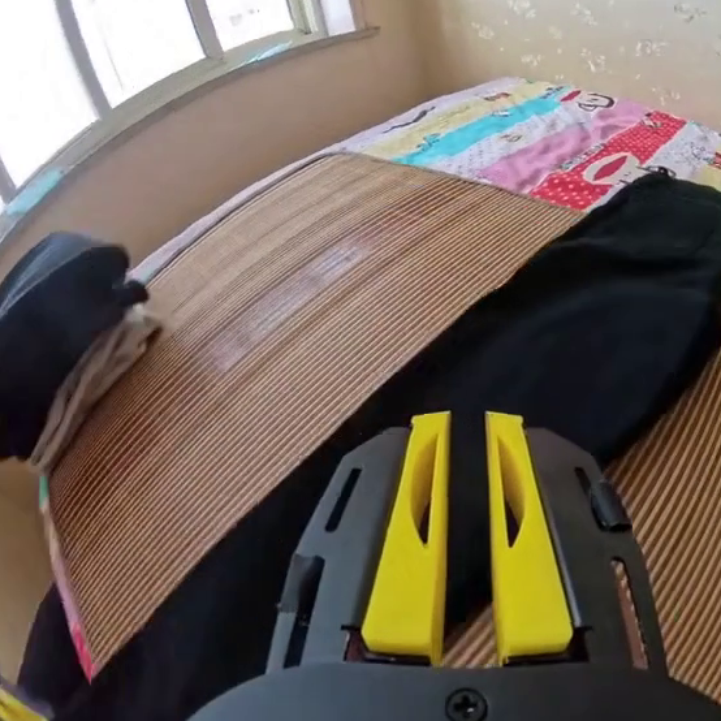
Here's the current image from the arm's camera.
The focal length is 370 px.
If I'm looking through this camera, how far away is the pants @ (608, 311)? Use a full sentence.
The distance between the lens and the pants @ (608, 311) is 30 centimetres.
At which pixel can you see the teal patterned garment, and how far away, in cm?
I don't see the teal patterned garment anywhere in the frame.
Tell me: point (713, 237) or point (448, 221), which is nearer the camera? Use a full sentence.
When point (713, 237) and point (448, 221) are compared by distance to the camera, the closer is point (713, 237).
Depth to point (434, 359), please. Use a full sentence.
Point (434, 359) appears at a camera distance of 35 centimetres.
